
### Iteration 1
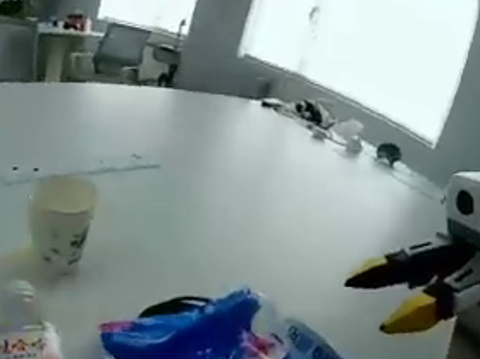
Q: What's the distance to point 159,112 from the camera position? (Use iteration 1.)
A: About 0.98 metres from the camera.

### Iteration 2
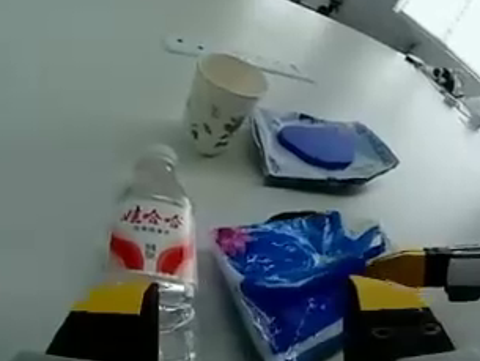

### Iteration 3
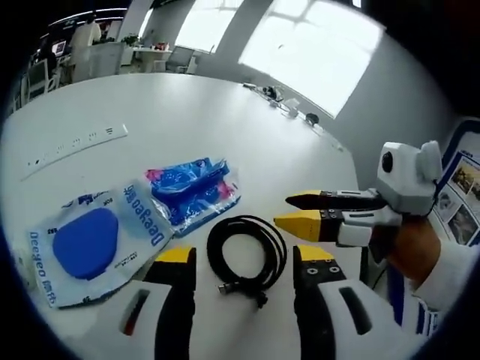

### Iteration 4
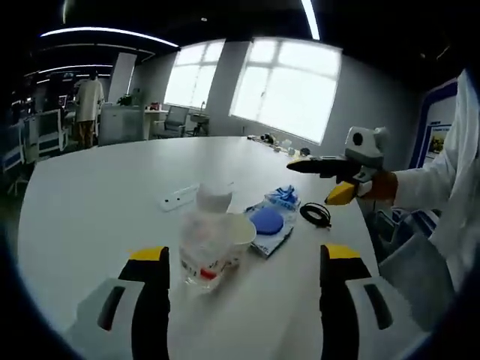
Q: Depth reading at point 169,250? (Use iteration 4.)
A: Point 169,250 sits about 0.24 metres away.
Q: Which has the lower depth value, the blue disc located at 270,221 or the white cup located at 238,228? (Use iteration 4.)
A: It's the white cup.
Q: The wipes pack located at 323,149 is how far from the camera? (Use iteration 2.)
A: Estimated at 0.39 metres.
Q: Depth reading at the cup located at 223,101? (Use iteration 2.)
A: Roughly 0.27 metres from the viewpoint.
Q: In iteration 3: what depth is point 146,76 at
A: Roughly 0.55 metres from the viewpoint.
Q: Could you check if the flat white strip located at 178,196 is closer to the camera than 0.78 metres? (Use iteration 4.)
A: Yes
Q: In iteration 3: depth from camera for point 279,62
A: It's about 1.79 metres away.
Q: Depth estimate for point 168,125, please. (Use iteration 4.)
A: Its depth is about 2.68 metres.
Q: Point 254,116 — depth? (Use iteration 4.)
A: Estimated at 2.65 metres.
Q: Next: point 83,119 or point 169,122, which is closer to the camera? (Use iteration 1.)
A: Pretty sure it's point 83,119.
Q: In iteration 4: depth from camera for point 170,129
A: Looks like 2.73 metres.
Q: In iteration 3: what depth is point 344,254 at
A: About 0.27 metres from the camera.
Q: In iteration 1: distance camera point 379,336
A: I'd estimate 0.41 metres.
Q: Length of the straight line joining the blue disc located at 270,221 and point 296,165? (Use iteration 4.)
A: 0.17 metres
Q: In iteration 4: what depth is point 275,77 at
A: The depth is 2.28 metres.
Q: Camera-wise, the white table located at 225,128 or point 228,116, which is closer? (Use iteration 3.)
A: The white table located at 225,128.
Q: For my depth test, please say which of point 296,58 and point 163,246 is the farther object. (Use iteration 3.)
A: It's point 296,58.
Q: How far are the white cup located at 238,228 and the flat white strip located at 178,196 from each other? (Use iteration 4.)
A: Around 0.23 metres.
